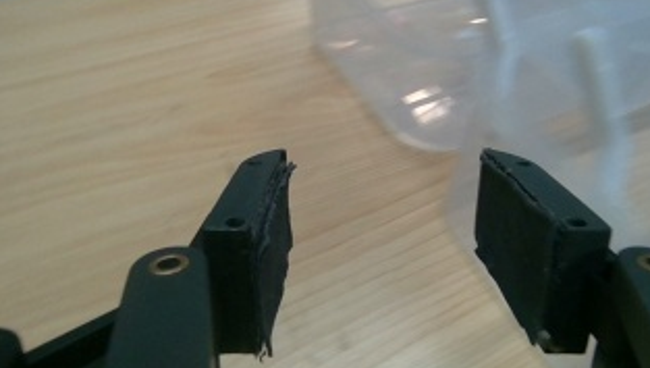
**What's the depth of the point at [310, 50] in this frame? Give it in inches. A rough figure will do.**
It's about 14 in away.

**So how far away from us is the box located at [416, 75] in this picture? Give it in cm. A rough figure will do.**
I'd say 33 cm.

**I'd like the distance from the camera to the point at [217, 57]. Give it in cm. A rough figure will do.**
Approximately 35 cm.

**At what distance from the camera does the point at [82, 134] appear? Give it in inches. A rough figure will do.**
The camera is 12 in from the point at [82, 134].

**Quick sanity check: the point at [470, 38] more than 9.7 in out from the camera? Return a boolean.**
True

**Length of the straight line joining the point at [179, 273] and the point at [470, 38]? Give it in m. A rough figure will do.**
Somewhere around 0.36 m.

